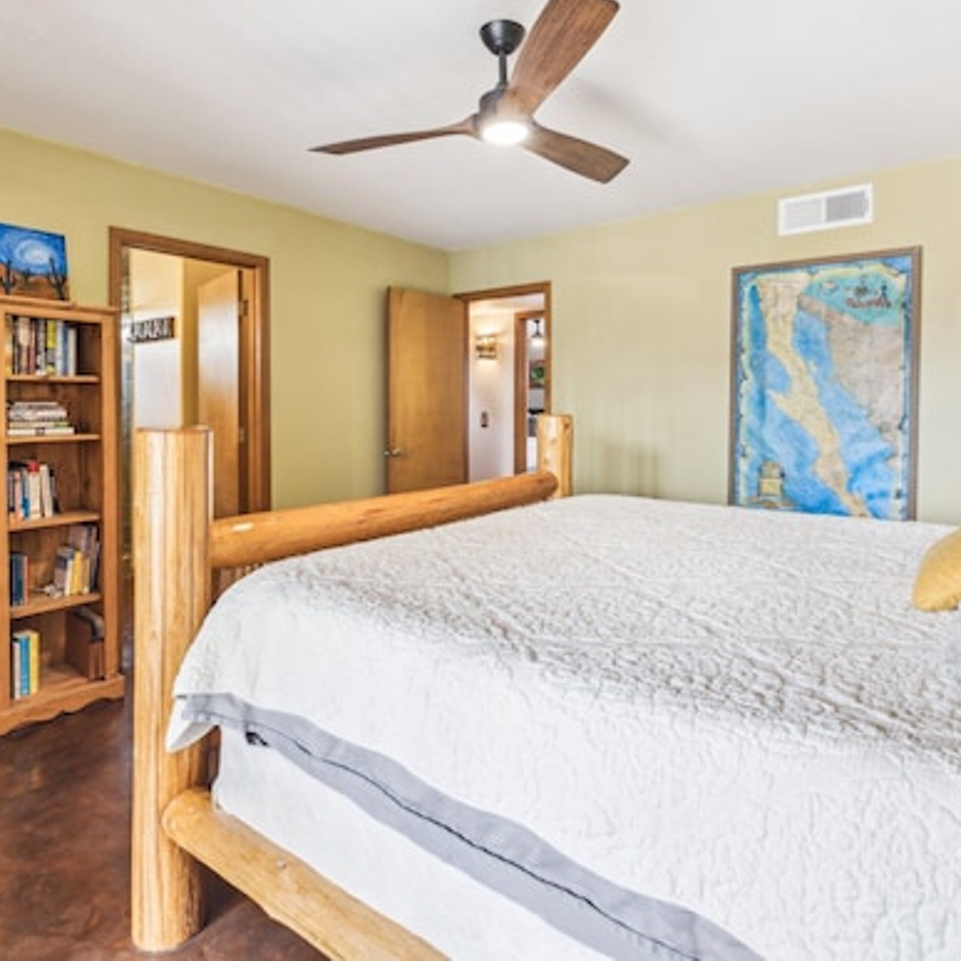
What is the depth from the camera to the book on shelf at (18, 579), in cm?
271.1
